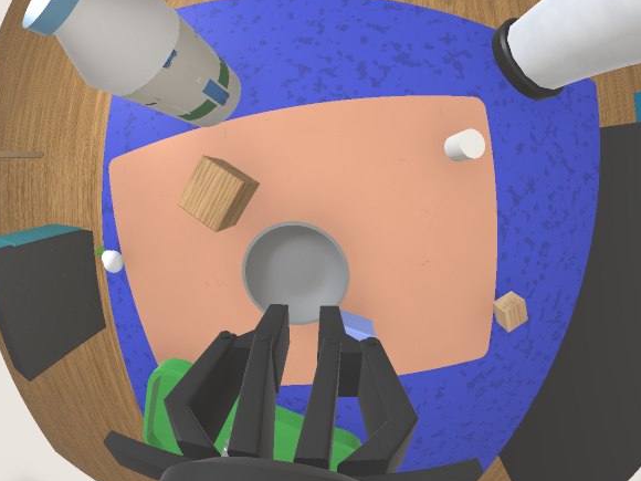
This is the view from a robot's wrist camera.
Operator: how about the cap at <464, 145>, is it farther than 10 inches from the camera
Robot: no
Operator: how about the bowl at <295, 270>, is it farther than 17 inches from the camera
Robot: no
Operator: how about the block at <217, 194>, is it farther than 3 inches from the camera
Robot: yes
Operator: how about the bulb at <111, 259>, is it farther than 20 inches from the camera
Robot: no
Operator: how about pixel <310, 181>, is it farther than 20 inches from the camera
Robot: no
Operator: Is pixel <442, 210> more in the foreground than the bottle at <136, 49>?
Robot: no
